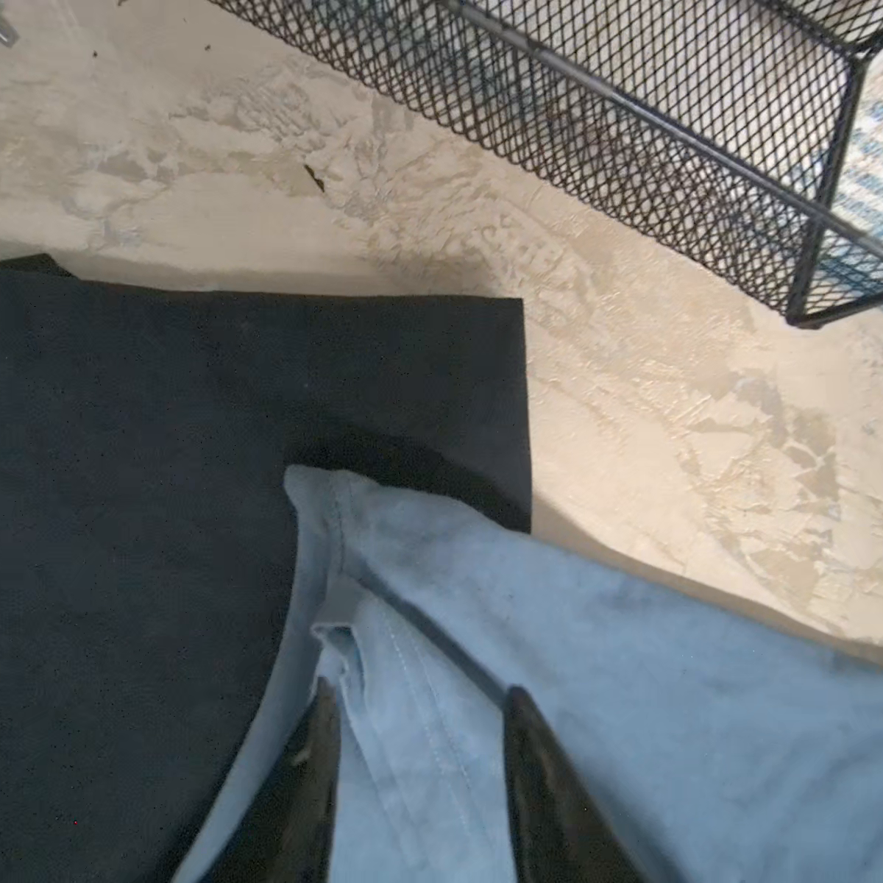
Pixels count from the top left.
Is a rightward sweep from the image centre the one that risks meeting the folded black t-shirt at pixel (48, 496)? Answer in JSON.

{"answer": "no"}

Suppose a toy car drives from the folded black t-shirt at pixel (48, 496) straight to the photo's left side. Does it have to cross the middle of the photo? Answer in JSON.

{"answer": "no"}

